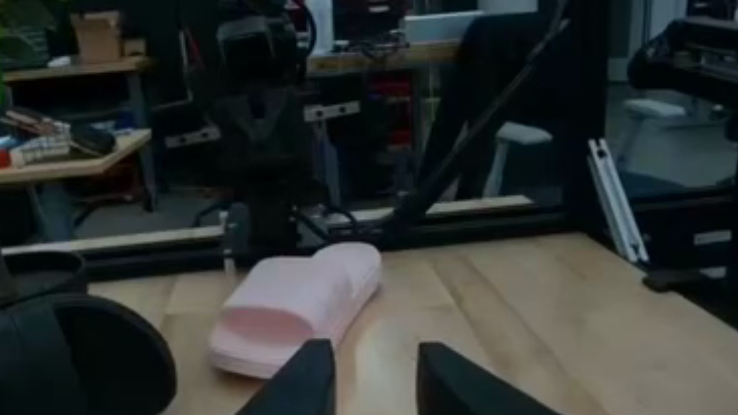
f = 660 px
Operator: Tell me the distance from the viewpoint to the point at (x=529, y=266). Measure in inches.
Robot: 27.8 in
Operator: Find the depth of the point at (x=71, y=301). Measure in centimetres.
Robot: 40.4 cm
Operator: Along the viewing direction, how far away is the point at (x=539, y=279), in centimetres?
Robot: 67.1 cm
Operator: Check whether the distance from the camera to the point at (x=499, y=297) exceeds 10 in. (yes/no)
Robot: yes
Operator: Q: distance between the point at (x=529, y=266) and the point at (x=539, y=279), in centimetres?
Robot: 3.5 cm
